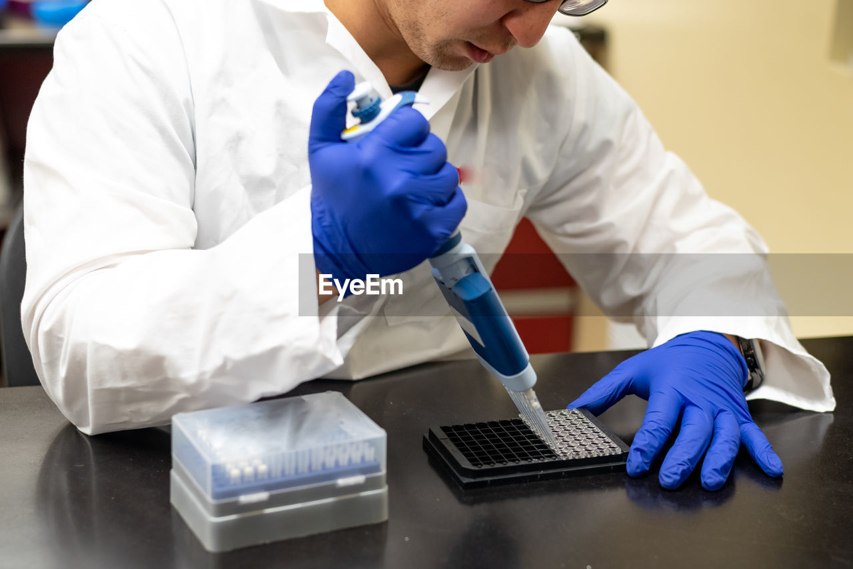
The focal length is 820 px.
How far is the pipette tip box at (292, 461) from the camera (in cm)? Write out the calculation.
Edges: (169, 487), (386, 454)
Real size ≈ 20.0 cm
Size in the image = √((386 − 169)² + (487 − 454)²) = 219 px
Depth = focal length × real size ÷ size in the image = 820 × 20.0 ÷ 219 = 74.9 cm
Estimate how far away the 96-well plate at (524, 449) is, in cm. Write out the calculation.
Edges: (437, 458), (618, 437)
Real size ≈ 20.3 cm
Size in the image = √((618 − 437)² + (458 − 437)²) = 182 px
Depth = focal length × real size ÷ size in the image = 820 × 20.3 ÷ 182 = 91.5 cm
